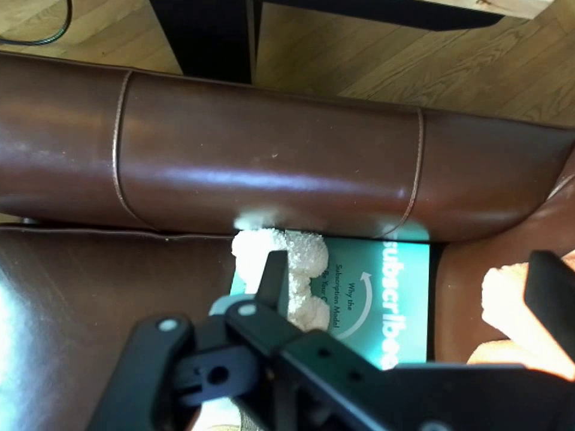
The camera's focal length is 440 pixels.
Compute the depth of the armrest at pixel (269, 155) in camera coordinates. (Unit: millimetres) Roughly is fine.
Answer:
401 millimetres.
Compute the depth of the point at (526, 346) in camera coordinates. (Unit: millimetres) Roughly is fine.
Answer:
333 millimetres.
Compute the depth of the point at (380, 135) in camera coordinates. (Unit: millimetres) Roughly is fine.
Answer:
409 millimetres.
